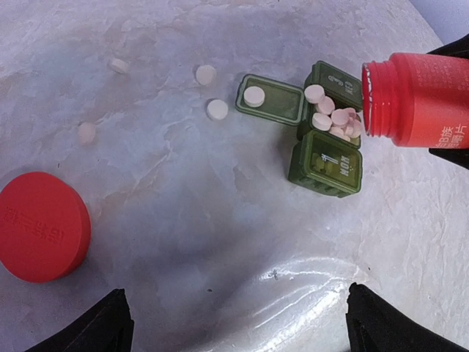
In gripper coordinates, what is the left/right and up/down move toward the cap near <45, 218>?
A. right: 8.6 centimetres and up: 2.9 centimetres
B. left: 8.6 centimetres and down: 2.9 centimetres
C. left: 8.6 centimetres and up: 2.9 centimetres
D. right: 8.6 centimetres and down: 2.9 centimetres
C
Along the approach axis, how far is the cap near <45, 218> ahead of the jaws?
1.3 centimetres
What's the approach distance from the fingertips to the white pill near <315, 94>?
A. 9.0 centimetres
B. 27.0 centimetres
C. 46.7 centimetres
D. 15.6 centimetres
A
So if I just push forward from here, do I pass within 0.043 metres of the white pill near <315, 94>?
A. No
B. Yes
A
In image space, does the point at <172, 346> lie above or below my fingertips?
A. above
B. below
B
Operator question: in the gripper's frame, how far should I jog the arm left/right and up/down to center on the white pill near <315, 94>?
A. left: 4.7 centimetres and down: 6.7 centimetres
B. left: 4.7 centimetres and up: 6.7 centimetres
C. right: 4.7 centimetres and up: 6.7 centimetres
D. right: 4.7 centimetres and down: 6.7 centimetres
C
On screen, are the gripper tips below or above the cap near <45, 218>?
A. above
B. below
B
